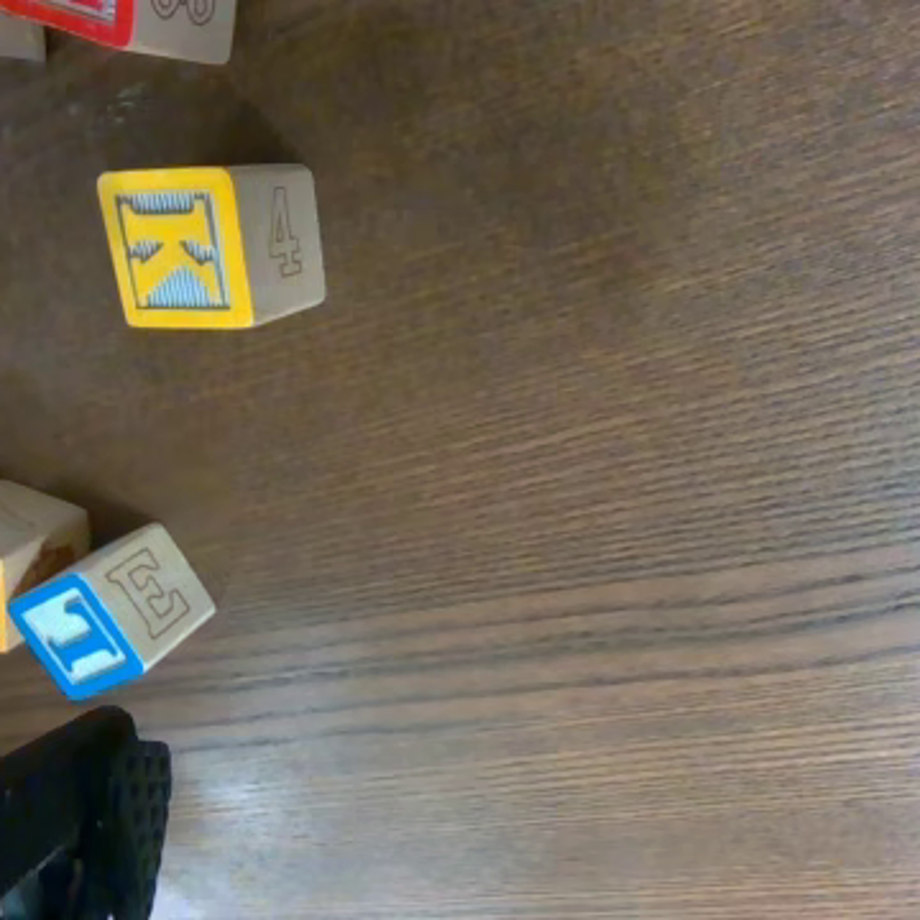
Is the measured width of the yellow-faced cube seen at x=213, y=228 below 80 mm? (Y/N)
Y
Please say which way the yellow-faced cube seen at x=213, y=228 must be moved horizontally for it to be centred in this photo.
right
